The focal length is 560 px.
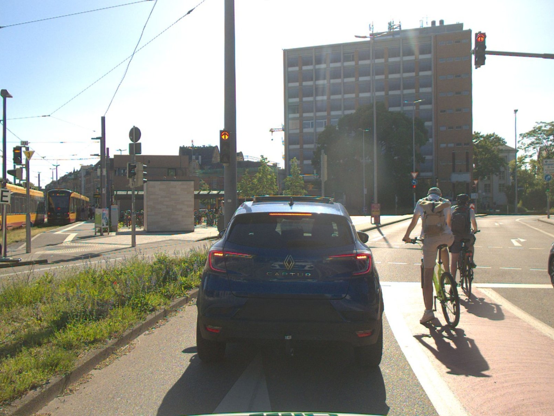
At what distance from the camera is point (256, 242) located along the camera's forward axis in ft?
16.7

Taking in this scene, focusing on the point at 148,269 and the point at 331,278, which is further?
the point at 148,269

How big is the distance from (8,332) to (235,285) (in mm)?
2719

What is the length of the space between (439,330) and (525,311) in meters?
1.98

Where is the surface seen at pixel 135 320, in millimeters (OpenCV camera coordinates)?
(-1709, 1283, 6700)

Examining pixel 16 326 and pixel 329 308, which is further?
pixel 16 326

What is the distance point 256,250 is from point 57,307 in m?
3.36

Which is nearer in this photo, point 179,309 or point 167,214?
point 179,309

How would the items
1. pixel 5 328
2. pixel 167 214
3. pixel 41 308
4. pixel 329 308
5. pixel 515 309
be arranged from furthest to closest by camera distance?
pixel 167 214 > pixel 515 309 > pixel 41 308 > pixel 5 328 > pixel 329 308

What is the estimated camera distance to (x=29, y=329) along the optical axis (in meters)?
6.18

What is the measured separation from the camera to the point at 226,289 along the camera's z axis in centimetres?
500

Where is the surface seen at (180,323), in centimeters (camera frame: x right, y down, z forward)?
(-123, 140, 714)

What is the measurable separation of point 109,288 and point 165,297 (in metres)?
0.84

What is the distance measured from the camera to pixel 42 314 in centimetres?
682

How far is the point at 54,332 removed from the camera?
598 centimetres

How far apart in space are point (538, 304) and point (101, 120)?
32.1 meters

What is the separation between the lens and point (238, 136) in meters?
14.5

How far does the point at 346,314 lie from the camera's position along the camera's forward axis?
4.93 metres

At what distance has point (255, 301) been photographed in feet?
16.3

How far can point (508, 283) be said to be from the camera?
11.3 metres

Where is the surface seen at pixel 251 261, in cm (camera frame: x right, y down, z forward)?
(-23, 46, 498)

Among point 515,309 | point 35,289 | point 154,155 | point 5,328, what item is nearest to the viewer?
point 5,328

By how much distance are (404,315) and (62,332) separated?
458 centimetres
